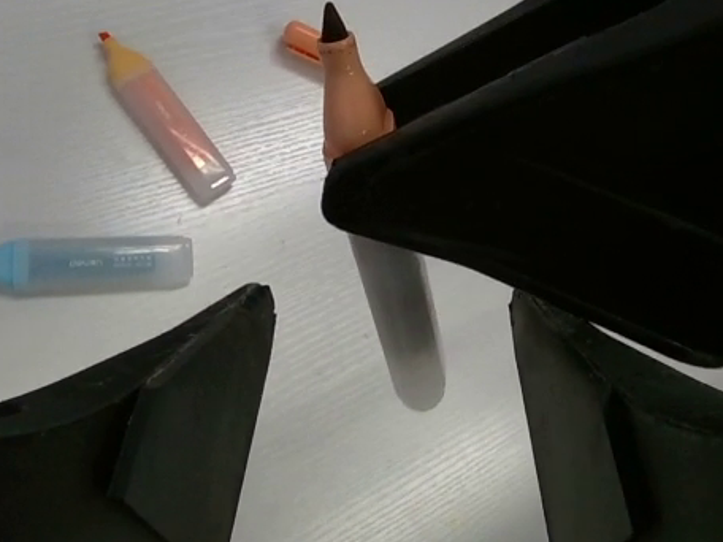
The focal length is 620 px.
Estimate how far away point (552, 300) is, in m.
0.111
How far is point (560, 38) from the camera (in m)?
0.127
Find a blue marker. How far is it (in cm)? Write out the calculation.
Position in the image: (89, 265)
Edge pixels: (69, 240), (71, 292)
Apparent span = √((71 − 69)² + (292 − 240)²) = 52 px
Real span ≈ 2.5 cm
Depth = focal length × real span ÷ apparent span = 620 × 2.5 ÷ 52 = 29.8 cm
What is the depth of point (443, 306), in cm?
37.2
